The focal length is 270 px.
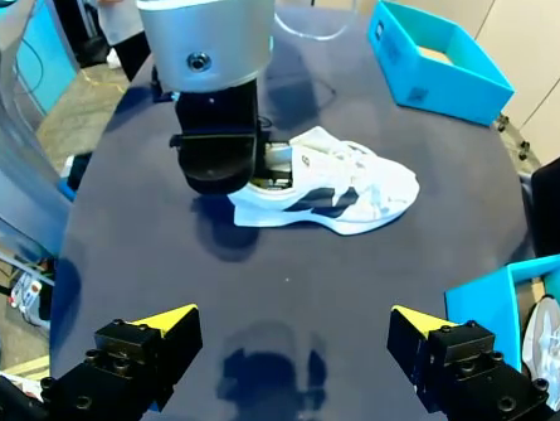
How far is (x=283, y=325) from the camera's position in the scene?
1.052 feet

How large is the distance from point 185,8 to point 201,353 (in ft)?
1.18

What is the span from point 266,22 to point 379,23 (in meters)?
0.64

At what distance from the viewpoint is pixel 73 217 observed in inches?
14.81

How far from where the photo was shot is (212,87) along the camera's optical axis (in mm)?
168

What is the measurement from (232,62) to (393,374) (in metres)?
0.40

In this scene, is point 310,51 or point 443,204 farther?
point 310,51

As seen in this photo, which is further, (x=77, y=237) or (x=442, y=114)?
(x=442, y=114)

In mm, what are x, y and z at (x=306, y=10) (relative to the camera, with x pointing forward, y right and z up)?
(756, 83, 721)

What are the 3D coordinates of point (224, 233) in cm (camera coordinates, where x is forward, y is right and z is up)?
(37.6, -8.0, -3.3)

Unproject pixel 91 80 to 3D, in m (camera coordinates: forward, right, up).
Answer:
(1.779, -1.775, 1.206)

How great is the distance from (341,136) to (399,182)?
0.16 meters

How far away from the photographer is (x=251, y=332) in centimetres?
31.6

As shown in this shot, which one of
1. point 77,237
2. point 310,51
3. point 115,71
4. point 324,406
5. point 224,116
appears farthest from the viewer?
point 115,71

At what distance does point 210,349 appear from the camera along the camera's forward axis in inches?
11.91

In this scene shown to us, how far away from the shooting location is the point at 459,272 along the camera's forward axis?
353mm

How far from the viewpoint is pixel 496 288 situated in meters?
0.23

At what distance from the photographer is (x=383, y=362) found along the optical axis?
0.30 m

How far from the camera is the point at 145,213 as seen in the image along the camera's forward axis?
0.39 m

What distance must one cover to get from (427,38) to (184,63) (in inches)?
34.59

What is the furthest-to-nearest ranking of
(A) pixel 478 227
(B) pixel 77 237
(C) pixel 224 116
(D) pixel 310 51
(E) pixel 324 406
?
1. (D) pixel 310 51
2. (A) pixel 478 227
3. (B) pixel 77 237
4. (E) pixel 324 406
5. (C) pixel 224 116

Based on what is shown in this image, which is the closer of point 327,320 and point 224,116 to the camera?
point 224,116

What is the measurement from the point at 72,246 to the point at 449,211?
2.192 ft
